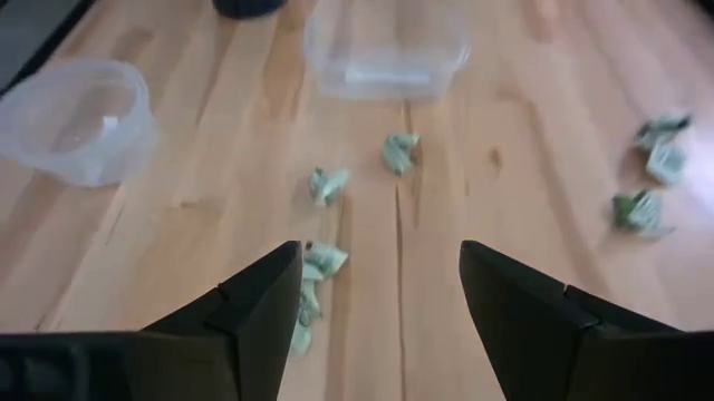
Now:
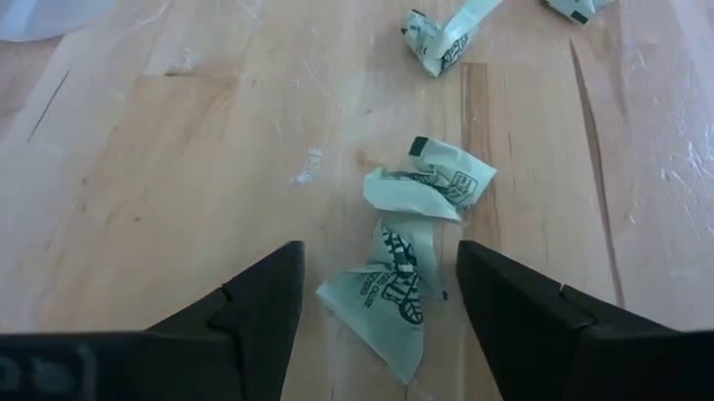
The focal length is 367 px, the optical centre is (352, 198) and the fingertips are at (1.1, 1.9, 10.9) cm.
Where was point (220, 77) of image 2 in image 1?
[212, 208]
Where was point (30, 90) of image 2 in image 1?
[103, 216]
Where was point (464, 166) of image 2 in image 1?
[331, 253]
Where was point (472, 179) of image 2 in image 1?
[334, 260]
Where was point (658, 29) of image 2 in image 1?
[440, 176]
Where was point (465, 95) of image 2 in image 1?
[340, 214]
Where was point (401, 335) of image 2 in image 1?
[299, 333]
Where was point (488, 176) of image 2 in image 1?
[343, 258]
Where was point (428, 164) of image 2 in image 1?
[314, 254]
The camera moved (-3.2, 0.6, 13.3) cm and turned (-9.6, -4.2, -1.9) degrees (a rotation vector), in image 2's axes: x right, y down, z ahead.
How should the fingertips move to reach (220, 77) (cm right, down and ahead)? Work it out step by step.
In image 1: (212, 208)
Lens distortion: small
Corrected for the turn = (212, 208) rotated by (9.6, 4.2, 1.9) degrees = (242, 143)
Parallax in y = 143 - 77 = 66 px
Pixels from centre = 143 - 198 = -55 px
Depth = (focal length · move down - pixels from centre · move ahead) / parallax = (367 · 0.6 - (-55) · 13.3) / 66 = (220.2 - (-731.5)) / 66 = 951.7 / 66 = 14.4 cm
Right of the camera = (x - centre x) · depth / focal length = (220 - 352) · 14.4 / 367 = -5.2 cm
Down from the camera = (y - centre y) · depth / focal length = (77 - 198) · 14.4 / 367 = -4.7 cm
Offset = (right, down, depth) - fingertips = (-5.2, -4.7, 14.4) - (1.1, 1.9, 10.9) = (-6.3, -6.6, 3.5) cm
Is that point where the fingertips would close? no
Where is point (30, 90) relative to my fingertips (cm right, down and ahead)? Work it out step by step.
In image 1: (103, 216)
Lens distortion: small
Corrected for the turn = (103, 216) rotated by (9.6, 4.2, 1.9) degrees = (139, 147)
Parallax in x = 139 - 30 = 109 px
Pixels from centre = 139 - 352 = -213 px
Depth = (focal length · move right - pixels from centre · move ahead) / parallax = (367 · (-3.2) - (-213) · 13.3) / 109 = (-1174.4 - (-2832.9)) / 109 = 1658.5 / 109 = 15.2 cm
Right of the camera ≈ -13.5 cm
Down from the camera ≈ -4.5 cm
Offset = (right, down, depth) - fingertips = (-13.5, -4.5, 15.2) - (1.1, 1.9, 10.9) = (-14.6, -6.4, 4.3) cm
Is that point where the fingertips would close? no
